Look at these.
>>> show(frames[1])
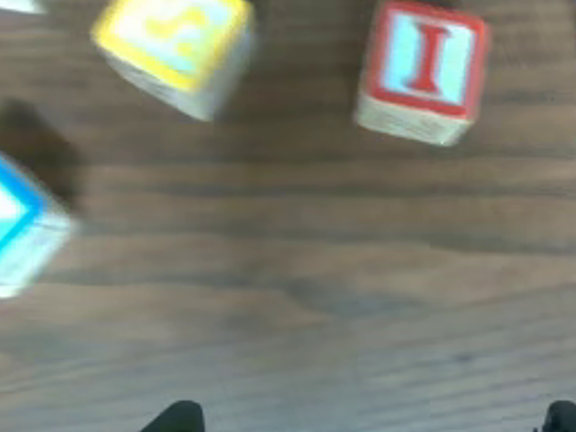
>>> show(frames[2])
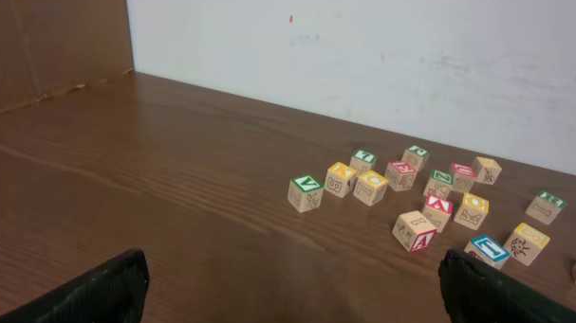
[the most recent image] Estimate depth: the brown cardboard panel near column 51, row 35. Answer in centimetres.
51.2 centimetres
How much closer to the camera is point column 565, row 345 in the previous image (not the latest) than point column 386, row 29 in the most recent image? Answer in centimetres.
31.0 centimetres
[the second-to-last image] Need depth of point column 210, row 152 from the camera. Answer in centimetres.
22.1 centimetres
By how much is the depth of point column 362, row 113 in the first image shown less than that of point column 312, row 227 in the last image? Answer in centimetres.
13.8 centimetres
